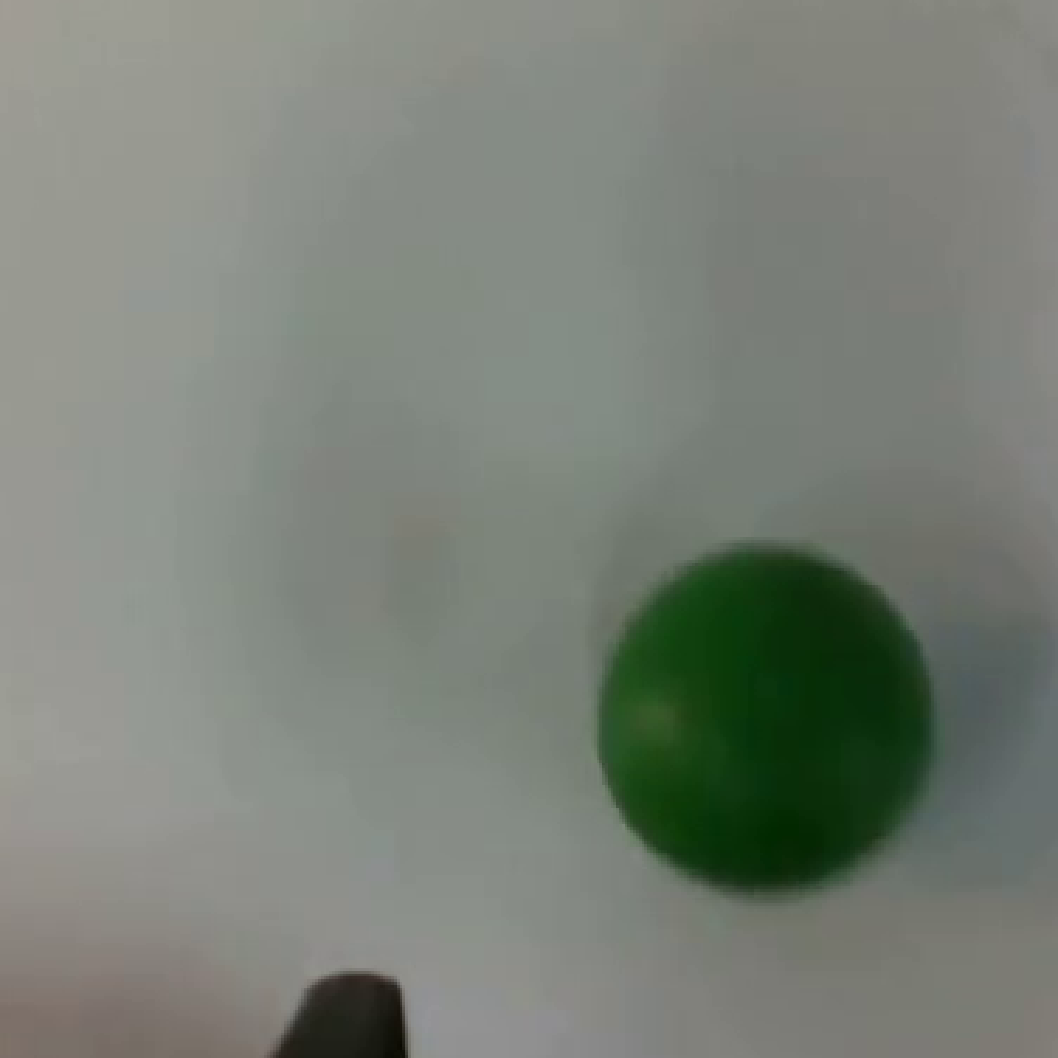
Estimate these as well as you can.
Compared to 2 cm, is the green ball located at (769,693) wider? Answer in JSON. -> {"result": true}
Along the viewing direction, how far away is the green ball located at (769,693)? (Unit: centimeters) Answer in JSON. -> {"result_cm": 20.5}
